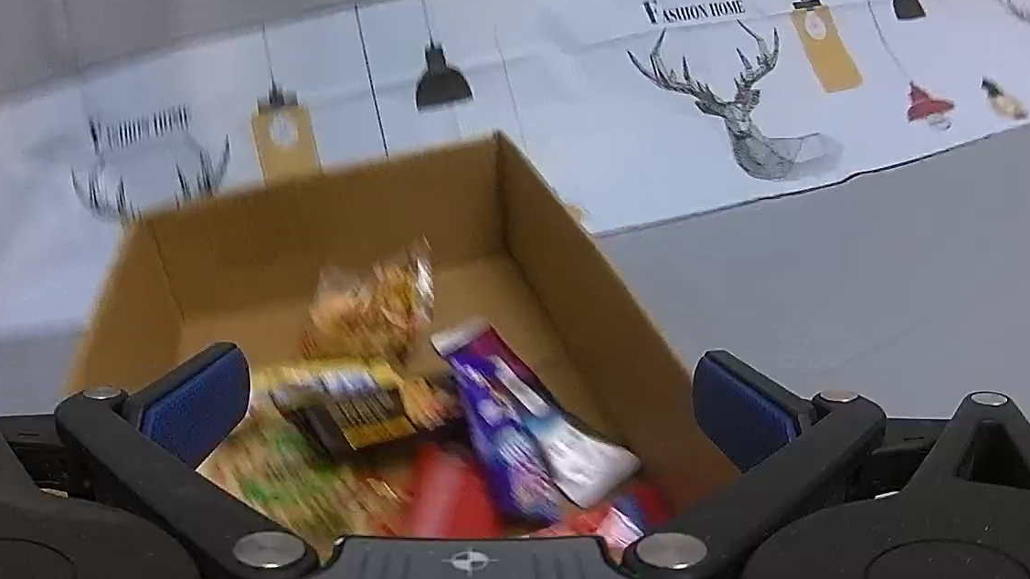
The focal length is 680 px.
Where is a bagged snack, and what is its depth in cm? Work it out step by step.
Position in the image: (374, 314)
Edge pixels: (314, 296), (433, 302)
Apparent size = √((433 - 314)² + (302 - 296)²) = 119 px
Physical size ≈ 7.9 cm
Depth = focal length × physical size / apparent size = 680 × 7.9 / 119 = 45.1 cm
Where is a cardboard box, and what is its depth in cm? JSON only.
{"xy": [221, 269], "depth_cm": 49.0}
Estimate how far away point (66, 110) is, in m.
0.64
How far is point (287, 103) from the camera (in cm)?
67.5
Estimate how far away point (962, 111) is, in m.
0.66
